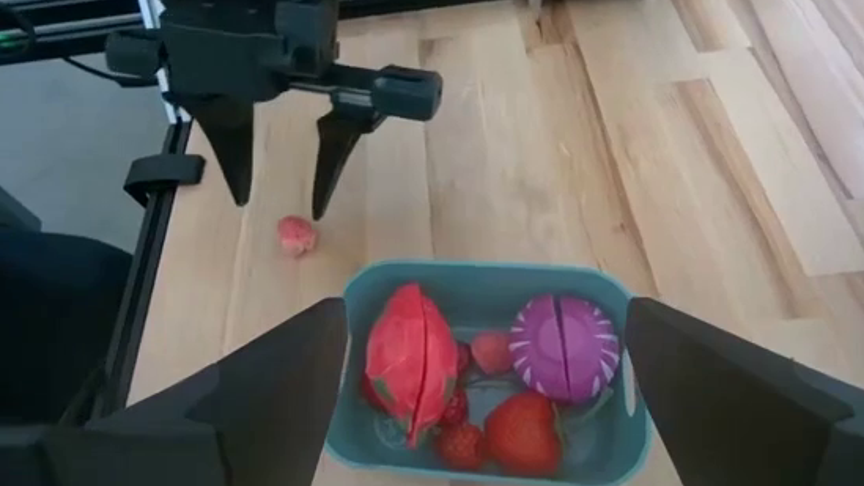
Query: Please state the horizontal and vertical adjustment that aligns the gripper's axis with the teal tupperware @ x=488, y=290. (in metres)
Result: It's 0.012 meters to the right and 0.077 meters down.
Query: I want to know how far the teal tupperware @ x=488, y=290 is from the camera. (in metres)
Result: Close to 0.282 meters.
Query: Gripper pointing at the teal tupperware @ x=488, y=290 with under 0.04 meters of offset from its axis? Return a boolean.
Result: false
